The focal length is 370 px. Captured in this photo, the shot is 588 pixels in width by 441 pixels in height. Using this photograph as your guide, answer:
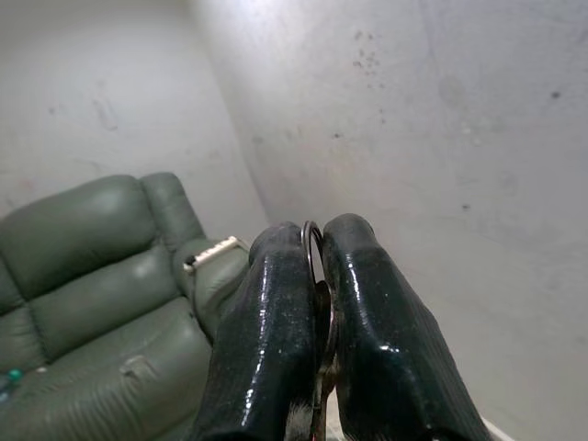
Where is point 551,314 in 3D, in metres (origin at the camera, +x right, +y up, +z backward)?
(0.413, -0.157, -0.595)

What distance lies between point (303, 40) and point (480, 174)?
1.925 feet

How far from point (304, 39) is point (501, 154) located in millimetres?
600

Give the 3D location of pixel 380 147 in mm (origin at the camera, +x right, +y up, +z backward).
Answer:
(191, 158, -833)

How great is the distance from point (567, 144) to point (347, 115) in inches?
20.04

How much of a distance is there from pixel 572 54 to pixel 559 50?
0.01 metres

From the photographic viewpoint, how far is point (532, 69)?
0.47 m

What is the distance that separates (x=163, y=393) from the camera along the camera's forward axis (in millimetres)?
943

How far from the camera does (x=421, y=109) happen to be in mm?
678

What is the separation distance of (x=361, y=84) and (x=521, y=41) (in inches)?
14.72

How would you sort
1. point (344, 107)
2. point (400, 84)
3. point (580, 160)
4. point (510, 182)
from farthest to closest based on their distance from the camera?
1. point (344, 107)
2. point (400, 84)
3. point (510, 182)
4. point (580, 160)

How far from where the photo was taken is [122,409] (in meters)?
0.92

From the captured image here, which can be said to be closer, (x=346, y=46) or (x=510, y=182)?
(x=510, y=182)

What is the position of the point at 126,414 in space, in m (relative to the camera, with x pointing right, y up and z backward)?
(-0.426, -0.495, -0.919)

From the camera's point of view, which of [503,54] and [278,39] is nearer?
[503,54]

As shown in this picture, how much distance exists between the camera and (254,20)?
1166 mm

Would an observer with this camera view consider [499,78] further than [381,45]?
No

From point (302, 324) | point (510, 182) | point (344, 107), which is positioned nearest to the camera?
point (302, 324)

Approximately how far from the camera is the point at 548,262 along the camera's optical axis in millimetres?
561

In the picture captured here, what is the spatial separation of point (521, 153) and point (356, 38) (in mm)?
420

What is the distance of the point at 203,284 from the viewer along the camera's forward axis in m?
1.05

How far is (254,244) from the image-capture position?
0.283ft

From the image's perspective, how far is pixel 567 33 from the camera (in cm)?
42.4
